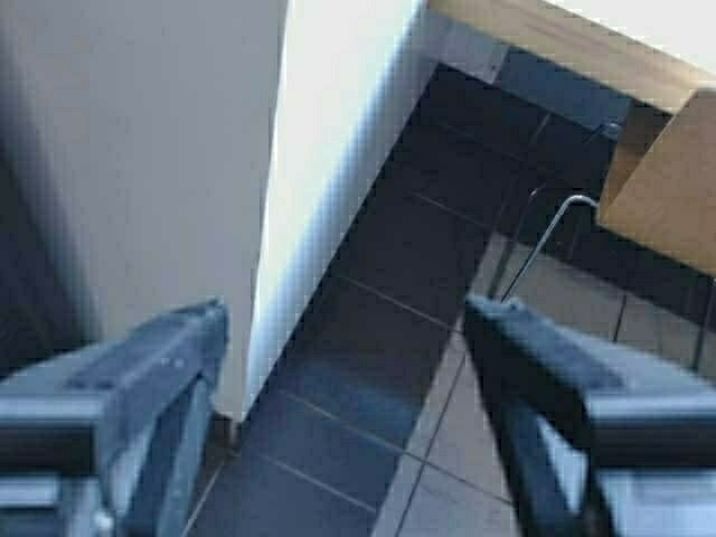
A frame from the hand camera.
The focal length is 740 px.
How far away does the point at 624,150 sit from the point where this was shot? I'd estimate 126 cm.
How far away does the point at 422,312 sit from the point where this was shot? I'd estimate 146 cm.
How far away does the point at 642,212 sit from the point where this was shot? I'd estimate 105 cm.
How far away does the point at 587,37 sit from the point where this was shot? I'd estimate 94 cm.
How far away does the point at 429,113 sit from the point where this was shot? I'd estimate 168 cm.
How far away does the point at 229,128 sit from the point where this was shot? I'd estimate 56 cm.
